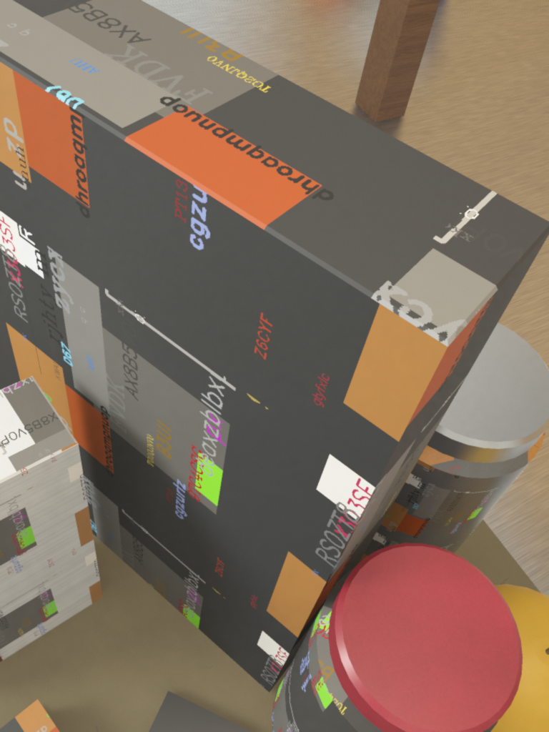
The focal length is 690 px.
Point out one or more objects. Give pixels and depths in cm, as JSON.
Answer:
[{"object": "jar", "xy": [404, 650], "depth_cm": 22.5}]

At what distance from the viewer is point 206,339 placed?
19.1cm

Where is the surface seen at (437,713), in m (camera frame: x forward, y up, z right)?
(0.215, -0.108, 0.051)

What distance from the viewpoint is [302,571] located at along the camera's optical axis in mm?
239

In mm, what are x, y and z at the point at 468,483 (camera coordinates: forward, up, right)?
(288, -49, 81)

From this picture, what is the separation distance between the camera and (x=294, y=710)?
0.281 m

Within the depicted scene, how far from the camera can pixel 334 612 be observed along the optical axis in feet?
0.765

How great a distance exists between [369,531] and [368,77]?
5.866ft

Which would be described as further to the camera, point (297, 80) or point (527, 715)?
point (297, 80)

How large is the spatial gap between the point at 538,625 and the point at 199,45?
10.81 inches

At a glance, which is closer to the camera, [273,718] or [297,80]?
[273,718]

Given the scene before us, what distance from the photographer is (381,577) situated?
9.44 inches

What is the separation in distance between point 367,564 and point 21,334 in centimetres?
16.3

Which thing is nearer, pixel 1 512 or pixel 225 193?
pixel 225 193

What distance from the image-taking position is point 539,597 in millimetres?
324

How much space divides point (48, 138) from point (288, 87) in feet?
0.216

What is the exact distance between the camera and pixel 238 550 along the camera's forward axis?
0.868ft

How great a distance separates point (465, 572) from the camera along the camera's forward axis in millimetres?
245
